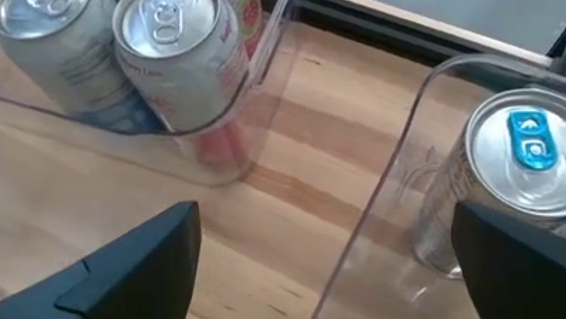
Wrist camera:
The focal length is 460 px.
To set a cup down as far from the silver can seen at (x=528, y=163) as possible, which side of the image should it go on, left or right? Left.
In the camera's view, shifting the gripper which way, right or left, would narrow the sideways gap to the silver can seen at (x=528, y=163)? Right.
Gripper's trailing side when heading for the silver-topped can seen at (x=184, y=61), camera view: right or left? Right.
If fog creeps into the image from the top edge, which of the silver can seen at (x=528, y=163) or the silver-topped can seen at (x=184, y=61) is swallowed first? The silver-topped can.
